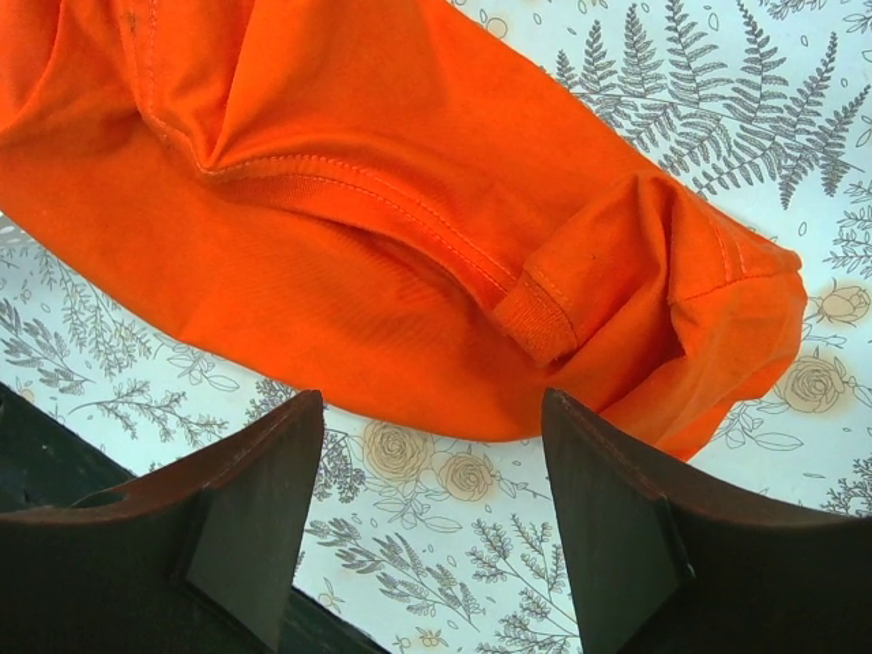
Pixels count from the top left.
To line the gripper up with the orange cloth at (344, 194), it needs to move 4.1 cm left.
Along the gripper's pointing direction, the floral cloth at (433, 537) lies ahead of the fingertips by 2.1 cm.
